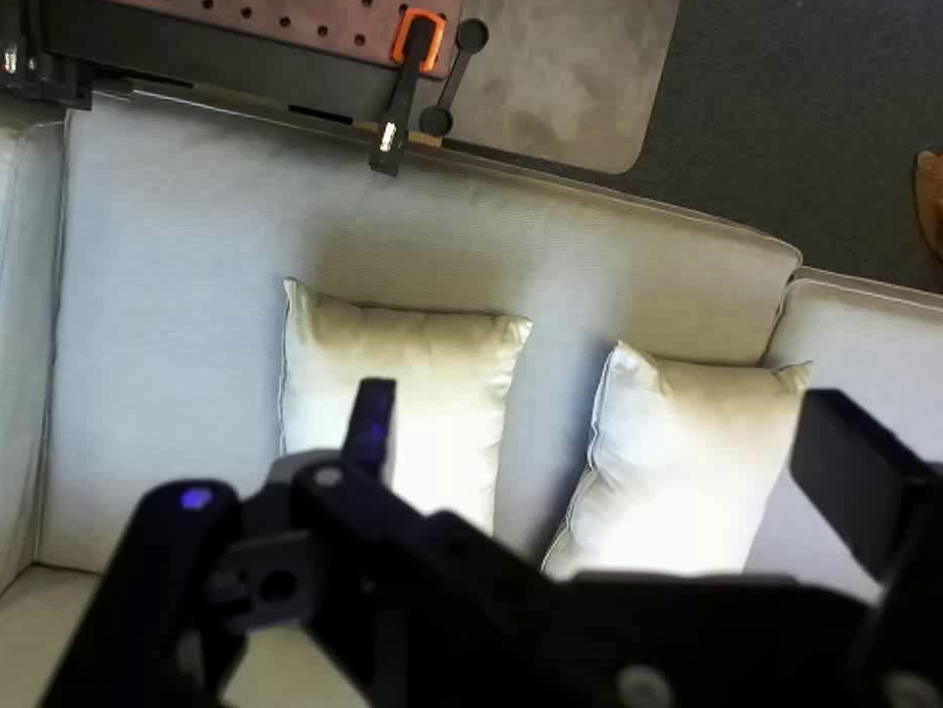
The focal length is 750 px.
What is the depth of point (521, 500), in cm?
97.4
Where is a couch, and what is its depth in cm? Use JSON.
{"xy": [41, 253], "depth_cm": 84.5}
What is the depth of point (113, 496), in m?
0.937
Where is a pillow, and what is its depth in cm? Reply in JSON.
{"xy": [692, 421], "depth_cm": 82.1}
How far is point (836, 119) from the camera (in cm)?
133.6
